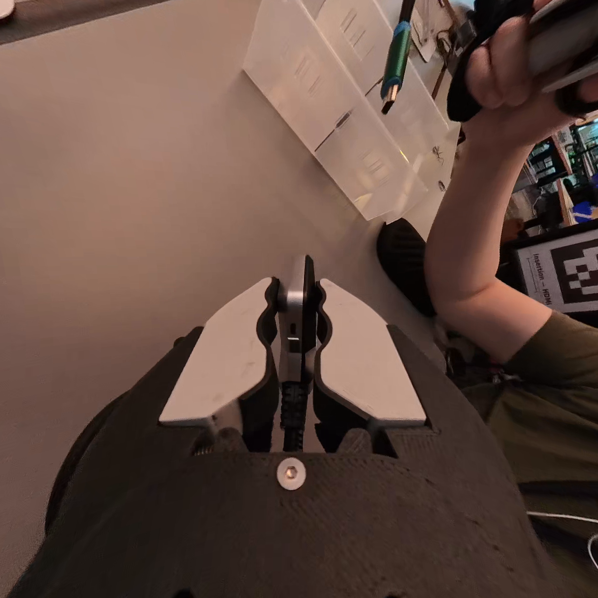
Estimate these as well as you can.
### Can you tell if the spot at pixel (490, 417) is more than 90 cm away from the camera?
no

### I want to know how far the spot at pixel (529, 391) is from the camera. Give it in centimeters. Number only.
38.3

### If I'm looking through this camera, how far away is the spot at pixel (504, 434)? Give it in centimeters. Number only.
36.4

